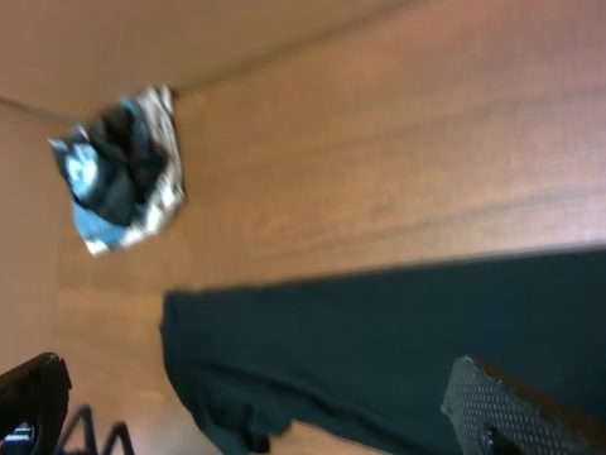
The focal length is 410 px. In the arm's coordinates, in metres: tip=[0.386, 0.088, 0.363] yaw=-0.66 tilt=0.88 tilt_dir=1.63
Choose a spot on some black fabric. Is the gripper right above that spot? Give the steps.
Black fabric: pixel (327, 353)
Where the gripper would land: (510, 325)
Offset right in the image ≈ -0.194 m
Offset up in the image ≈ -0.038 m
Image right, in the arm's axes = (cos(yaw), sin(yaw)) = (cos(-0.66), sin(-0.66)) = (0.790, -0.613)
Image up, in the arm's axes = (-sin(yaw), cos(yaw)) = (0.613, 0.790)
Move = offset right · image right + offset up · image up = -0.194 · (0.790, -0.613) + (-0.038) · (0.613, 0.790) = (-0.177, 0.089) m
Goal = tip + move = (0.386, 0.088) + (-0.177, 0.089) = (0.209, 0.177) m
Distance to move = √((-0.177)² + 0.089²) = 0.198 m
Lined up (within 0.02 m)? 0.198 ≥ 0.02, so no
